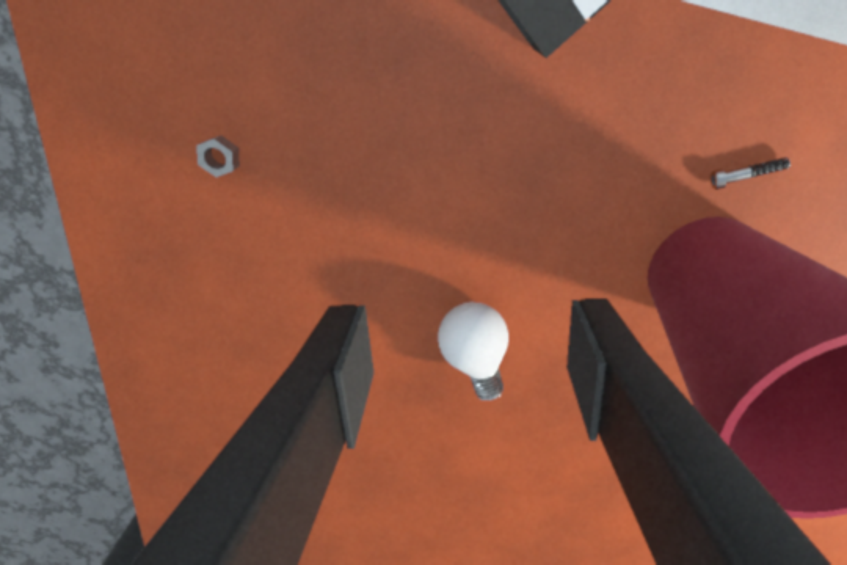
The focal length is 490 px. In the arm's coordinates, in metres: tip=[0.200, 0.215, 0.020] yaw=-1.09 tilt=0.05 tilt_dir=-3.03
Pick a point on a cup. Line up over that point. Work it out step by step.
Cup: at (832, 402)
Going straight down, the gripper lands at: (470, 210)
Offset right in the image ≈ 0.126 m
Offset up in the image ≈ -0.049 m
Image right, in the arm's axes = (cos(yaw), sin(yaw)) = (cos(-1.09), sin(-1.09)) = (0.462, -0.887)
Image up, in the arm's axes = (-sin(yaw), cos(yaw)) = (0.887, 0.462)
Move = offset right × image right + offset up × image up = 0.126 × (0.462, -0.887) + (-0.049) × (0.887, 0.462) = (0.015, -0.134) m
Goal = tip + move = (0.200, 0.215) + (0.015, -0.134) = (0.215, 0.081) m
Distance to move = √(0.015² + (-0.134)²) = 0.135 m
Lined up before moving (within 0.02 m)? 0.135 ≥ 0.02, so no
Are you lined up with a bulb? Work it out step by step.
Bulb: at (476, 346)
Going straight down, the gripper lands at: (470, 210)
Offset right in the image ≈ 0.001 m
Offset up in the image ≈ -0.048 m
Image right, in the arm's axes = (cos(yaw), sin(yaw)) = (cos(-1.09), sin(-1.09)) = (0.462, -0.887)
Image up, in the arm's axes = (-sin(yaw), cos(yaw)) = (0.887, 0.462)
Move = offset right × image right + offset up × image up = 0.001 × (0.462, -0.887) + (-0.048) × (0.887, 0.462) = (-0.042, -0.023) m
Goal = tip + move = (0.200, 0.215) + (-0.042, -0.023) = (0.158, 0.192) m
Distance to move = √((-0.042)² + (-0.023)²) = 0.048 m
Lined up (within 0.02 m)? 0.048 ≥ 0.02, so no
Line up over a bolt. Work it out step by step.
Bolt: at (747, 171)
Going straight down, the gripper lands at: (470, 210)
Offset right in the image ≈ 0.109 m
Offset up in the image ≈ 0.016 m
Image right, in the arm's axes = (cos(yaw), sin(yaw)) = (cos(-1.09), sin(-1.09)) = (0.462, -0.887)
Image up, in the arm's axes = (-sin(yaw), cos(yaw)) = (0.887, 0.462)
Move = offset right × image right + offset up × image up = 0.109 × (0.462, -0.887) + 0.016 × (0.887, 0.462) = (0.065, -0.089) m
Goal = tip + move = (0.200, 0.215) + (0.065, -0.089) = (0.265, 0.126) m
Distance to move = √(0.065² + (-0.089)²) = 0.110 m
Lined up before moving (within 0.02 m)? 0.110 ≥ 0.02, so no
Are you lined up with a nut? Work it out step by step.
Nut: at (210, 162)
Going straight down, the gripper lands at: (470, 210)
Offset right in the image ≈ -0.100 m
Offset up in the image ≈ 0.023 m
Image right, in the arm's axes = (cos(yaw), sin(yaw)) = (cos(-1.09), sin(-1.09)) = (0.462, -0.887)
Image up, in the arm's axes = (-sin(yaw), cos(yaw)) = (0.887, 0.462)
Move = offset right × image right + offset up × image up = -0.100 × (0.462, -0.887) + 0.023 × (0.887, 0.462) = (-0.026, 0.099) m
Goal = tip + move = (0.200, 0.215) + (-0.026, 0.099) = (0.174, 0.314) m
Distance to move = √((-0.026)² + 0.099²) = 0.102 m
Lined up (within 0.02 m)? 0.102 ≥ 0.02, so no
